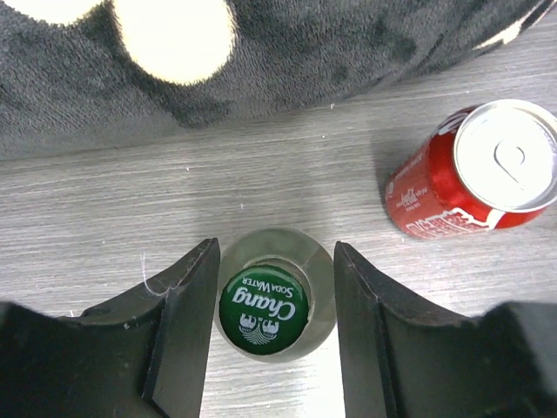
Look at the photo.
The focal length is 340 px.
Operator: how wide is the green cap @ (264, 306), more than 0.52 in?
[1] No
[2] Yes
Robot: 2
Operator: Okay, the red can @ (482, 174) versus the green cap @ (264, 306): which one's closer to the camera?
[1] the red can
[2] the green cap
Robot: 2
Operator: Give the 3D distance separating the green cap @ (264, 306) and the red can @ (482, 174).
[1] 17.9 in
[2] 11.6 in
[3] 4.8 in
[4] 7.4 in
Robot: 3
